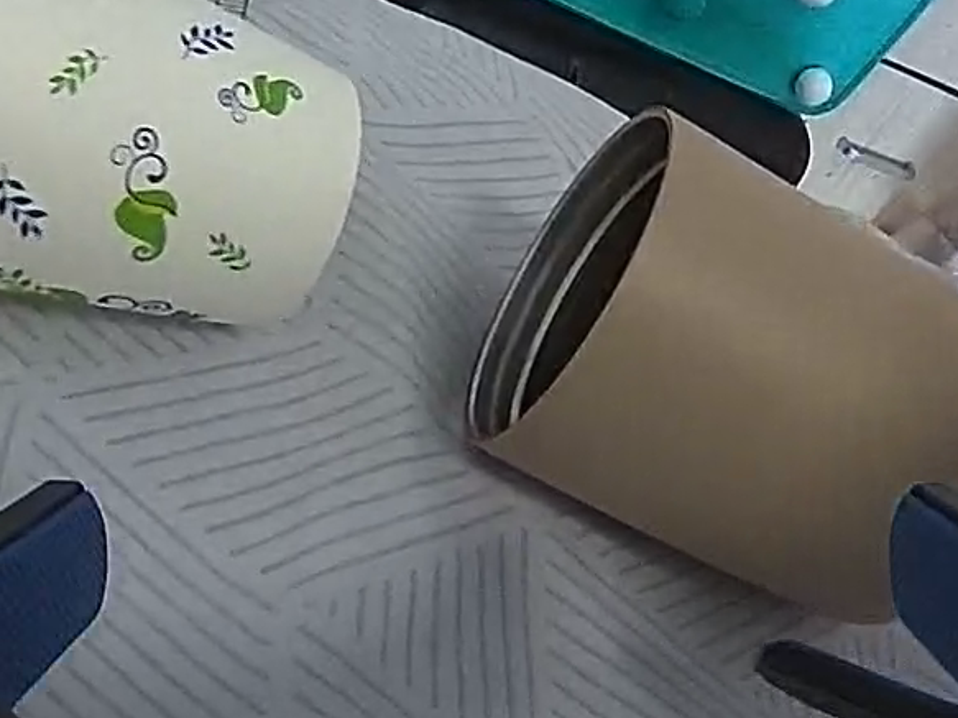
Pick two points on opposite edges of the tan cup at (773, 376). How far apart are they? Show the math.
Real size ≈ 7.4 cm
Edge pixels: (674, 551), (860, 225)
Apparent size = sqrt((860 - 674)^2 + (551 - 225)^2) = 375 px
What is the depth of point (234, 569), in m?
0.198
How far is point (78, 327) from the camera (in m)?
0.215
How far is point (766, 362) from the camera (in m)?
0.212
